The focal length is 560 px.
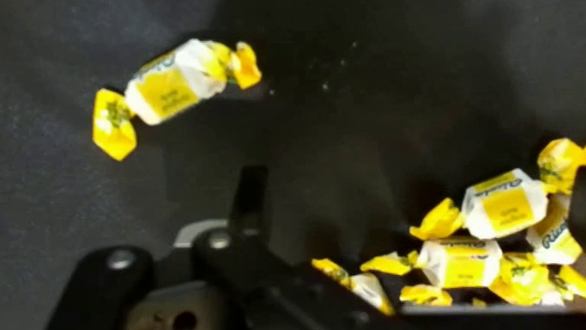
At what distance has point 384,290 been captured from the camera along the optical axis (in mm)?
193

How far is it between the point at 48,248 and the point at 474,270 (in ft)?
0.446

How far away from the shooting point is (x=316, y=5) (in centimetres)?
15.6

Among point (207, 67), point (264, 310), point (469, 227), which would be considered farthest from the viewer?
point (469, 227)

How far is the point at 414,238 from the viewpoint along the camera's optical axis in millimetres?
185

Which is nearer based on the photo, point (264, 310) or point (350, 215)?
point (264, 310)

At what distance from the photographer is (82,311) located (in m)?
0.096

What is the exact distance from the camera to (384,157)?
0.570 ft

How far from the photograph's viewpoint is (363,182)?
6.98 inches

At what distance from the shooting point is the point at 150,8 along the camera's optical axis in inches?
6.13

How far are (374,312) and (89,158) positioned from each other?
116 millimetres

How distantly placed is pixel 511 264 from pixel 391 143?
0.056 meters

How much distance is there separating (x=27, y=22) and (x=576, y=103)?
0.535ft

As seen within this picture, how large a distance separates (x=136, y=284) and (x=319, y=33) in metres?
0.089

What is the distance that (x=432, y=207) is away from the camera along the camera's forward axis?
7.13 inches

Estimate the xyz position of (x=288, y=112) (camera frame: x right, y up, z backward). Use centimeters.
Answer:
(-0.1, 1.6, -16.8)

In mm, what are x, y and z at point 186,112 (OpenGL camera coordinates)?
(-32, 16, -168)

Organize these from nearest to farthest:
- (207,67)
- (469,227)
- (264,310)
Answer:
1. (264,310)
2. (207,67)
3. (469,227)

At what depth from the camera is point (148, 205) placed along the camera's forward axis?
0.180 m

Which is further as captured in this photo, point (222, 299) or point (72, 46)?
point (72, 46)

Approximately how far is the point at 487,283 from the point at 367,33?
8.8 cm

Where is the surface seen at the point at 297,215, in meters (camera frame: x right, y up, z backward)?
(0.002, -0.016, -0.182)

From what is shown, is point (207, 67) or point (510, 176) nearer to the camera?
point (207, 67)
